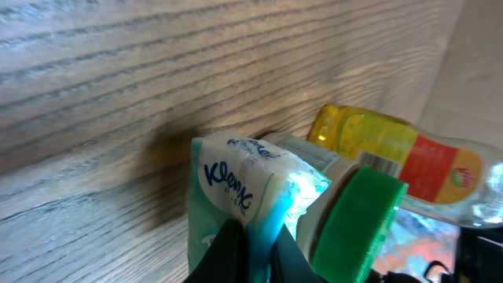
[request] gripper pushed 20 centimeters where it points... still short of the barcode? Answer yes or no.
[reply] No.
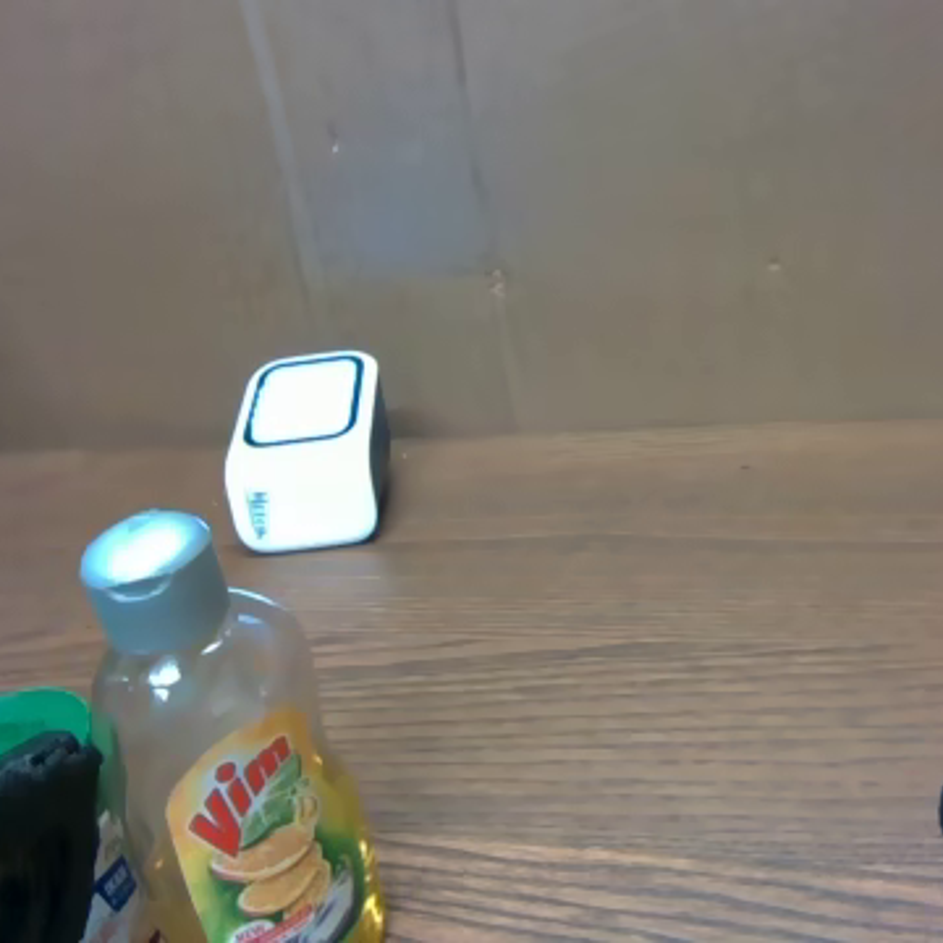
[request] gripper pushed 23 centimeters where it points... still short of the bottle at x=223, y=781? Answer yes or no.
[reply] No.
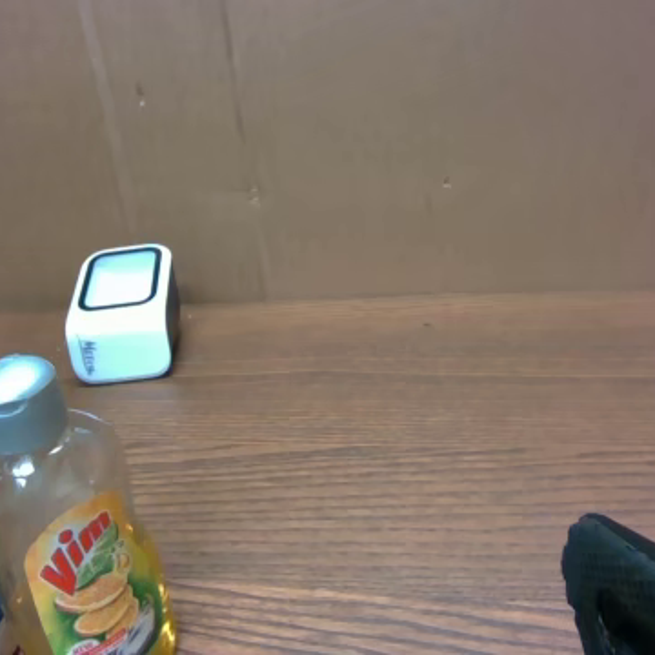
[request] gripper pushed 5 centimeters where it points... still short of the bottle? Answer yes or no.
[reply] Yes.
